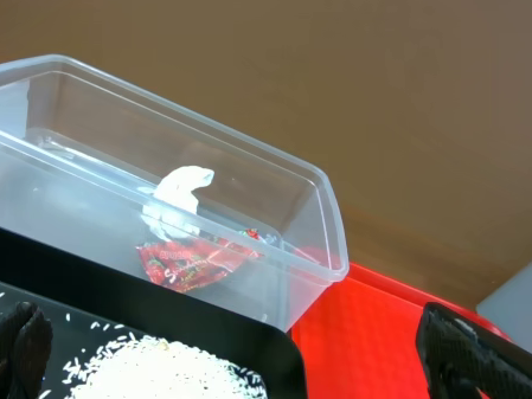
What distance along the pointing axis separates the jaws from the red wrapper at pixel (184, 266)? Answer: 153 mm.
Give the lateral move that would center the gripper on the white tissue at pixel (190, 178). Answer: Left 44 mm.
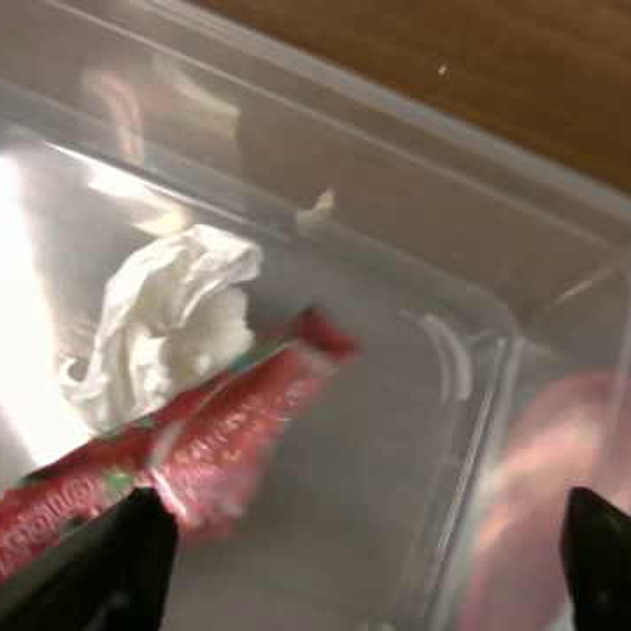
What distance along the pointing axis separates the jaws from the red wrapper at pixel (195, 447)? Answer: 84 mm.
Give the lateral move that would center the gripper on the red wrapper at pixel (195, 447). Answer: Left 59 mm.
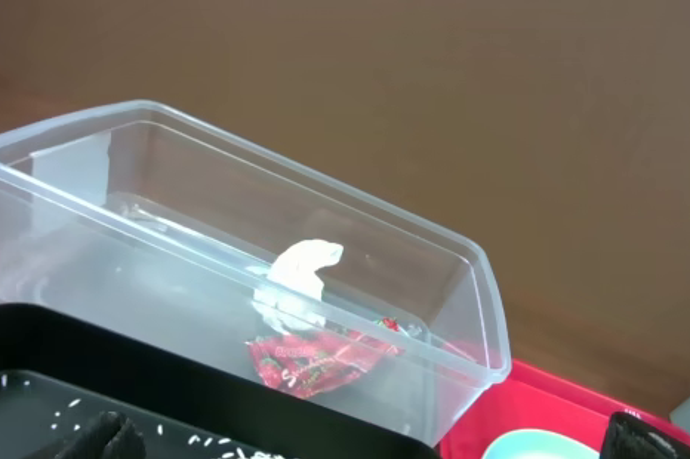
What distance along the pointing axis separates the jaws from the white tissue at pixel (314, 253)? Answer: 276 mm.
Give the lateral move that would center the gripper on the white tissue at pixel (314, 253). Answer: Left 46 mm.
